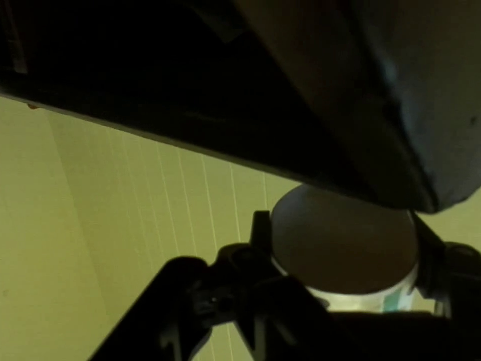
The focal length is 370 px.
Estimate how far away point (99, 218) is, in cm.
121.4
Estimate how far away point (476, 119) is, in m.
0.096
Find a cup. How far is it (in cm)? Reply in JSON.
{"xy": [346, 246], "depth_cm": 13.9}
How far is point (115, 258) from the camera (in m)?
1.246
